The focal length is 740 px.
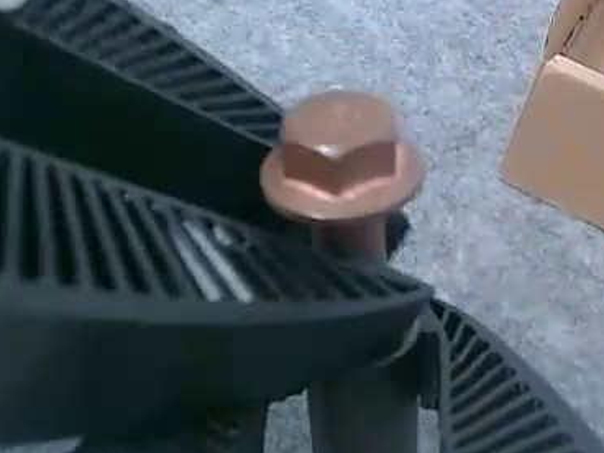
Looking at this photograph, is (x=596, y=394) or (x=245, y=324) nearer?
(x=245, y=324)

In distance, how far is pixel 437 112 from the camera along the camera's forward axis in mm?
318

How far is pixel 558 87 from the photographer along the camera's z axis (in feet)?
0.816

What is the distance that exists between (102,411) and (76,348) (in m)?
0.011

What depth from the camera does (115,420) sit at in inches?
3.37

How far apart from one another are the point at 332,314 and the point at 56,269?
0.032m

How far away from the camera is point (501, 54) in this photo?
0.343 metres

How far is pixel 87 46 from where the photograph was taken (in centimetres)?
9.9

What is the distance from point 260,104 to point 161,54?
0.050 ft

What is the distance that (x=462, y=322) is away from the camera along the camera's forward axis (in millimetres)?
117

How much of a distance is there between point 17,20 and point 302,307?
0.049 metres

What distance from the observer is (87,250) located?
8.2 cm

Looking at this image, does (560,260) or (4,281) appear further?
(560,260)

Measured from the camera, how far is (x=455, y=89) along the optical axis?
32.8 centimetres

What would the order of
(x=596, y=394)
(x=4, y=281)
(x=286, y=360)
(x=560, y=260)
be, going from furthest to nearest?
(x=560, y=260), (x=596, y=394), (x=286, y=360), (x=4, y=281)

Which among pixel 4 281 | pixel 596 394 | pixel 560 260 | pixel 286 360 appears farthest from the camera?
pixel 560 260

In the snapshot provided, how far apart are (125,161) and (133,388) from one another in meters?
0.035

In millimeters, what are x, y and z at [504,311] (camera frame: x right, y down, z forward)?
(74, 31, 265)

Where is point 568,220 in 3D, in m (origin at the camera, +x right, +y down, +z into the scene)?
(0.108, -0.002, 0.290)

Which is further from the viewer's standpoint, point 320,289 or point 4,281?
point 320,289

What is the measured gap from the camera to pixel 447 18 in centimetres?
35.4

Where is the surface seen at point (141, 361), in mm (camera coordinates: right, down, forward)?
(-16, 14, 81)

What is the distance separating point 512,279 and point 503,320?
18 mm
